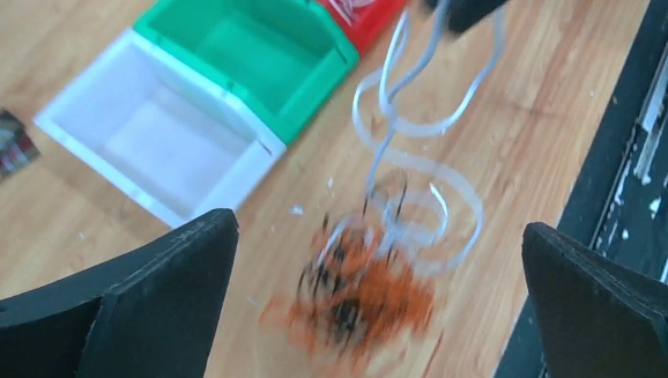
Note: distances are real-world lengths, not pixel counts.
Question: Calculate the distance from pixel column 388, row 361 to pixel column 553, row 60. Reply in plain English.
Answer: Going straight from pixel column 388, row 361 to pixel column 553, row 60 covers 13.9 in.

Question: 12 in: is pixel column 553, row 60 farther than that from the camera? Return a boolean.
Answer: True

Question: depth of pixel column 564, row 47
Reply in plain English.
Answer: In this image, the depth of pixel column 564, row 47 is roughly 20.4 in.

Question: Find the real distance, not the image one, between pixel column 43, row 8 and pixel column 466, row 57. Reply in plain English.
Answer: distance from pixel column 43, row 8 to pixel column 466, row 57 is roughly 19.4 in

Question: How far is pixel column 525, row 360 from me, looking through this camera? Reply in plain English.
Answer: The depth of pixel column 525, row 360 is 16.8 in.

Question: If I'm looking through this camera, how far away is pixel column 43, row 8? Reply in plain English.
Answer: The range from the camera to pixel column 43, row 8 is 23.7 in.

